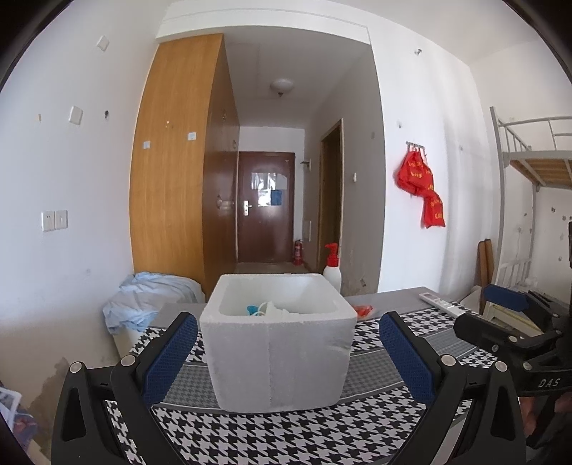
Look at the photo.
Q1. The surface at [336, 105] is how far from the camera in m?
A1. 2.16

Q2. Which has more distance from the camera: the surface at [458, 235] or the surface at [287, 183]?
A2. surface at [287, 183]

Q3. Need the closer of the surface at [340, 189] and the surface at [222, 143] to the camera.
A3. surface at [222, 143]

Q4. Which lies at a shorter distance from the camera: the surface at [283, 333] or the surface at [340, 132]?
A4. surface at [283, 333]

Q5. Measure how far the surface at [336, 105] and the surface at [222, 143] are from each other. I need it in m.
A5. 1.40

